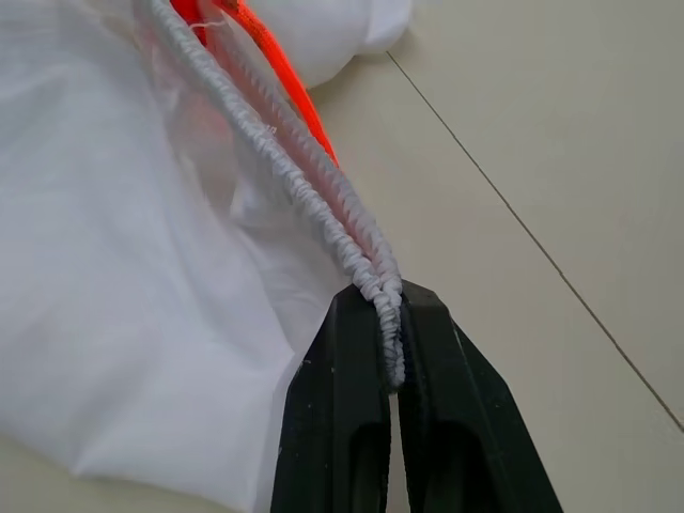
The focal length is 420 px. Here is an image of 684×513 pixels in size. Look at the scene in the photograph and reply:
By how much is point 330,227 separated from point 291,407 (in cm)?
3.8

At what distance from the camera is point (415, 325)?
0.233ft

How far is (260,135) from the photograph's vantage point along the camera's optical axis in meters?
0.096

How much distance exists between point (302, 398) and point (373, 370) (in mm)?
11

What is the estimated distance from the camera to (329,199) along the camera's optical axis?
93 millimetres

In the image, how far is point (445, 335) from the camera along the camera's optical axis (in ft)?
0.228

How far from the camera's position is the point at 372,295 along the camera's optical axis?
77mm

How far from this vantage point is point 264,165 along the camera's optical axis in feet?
0.317

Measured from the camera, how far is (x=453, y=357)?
2.60 inches

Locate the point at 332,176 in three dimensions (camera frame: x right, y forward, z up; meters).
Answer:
(-0.001, 0.094, 0.018)

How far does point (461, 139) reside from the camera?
0.272 metres

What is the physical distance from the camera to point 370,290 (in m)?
0.078

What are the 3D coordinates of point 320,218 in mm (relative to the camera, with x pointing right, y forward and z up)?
(-3, 87, 8)

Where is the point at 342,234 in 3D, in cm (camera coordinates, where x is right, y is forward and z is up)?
(0.1, 8.6, 0.4)
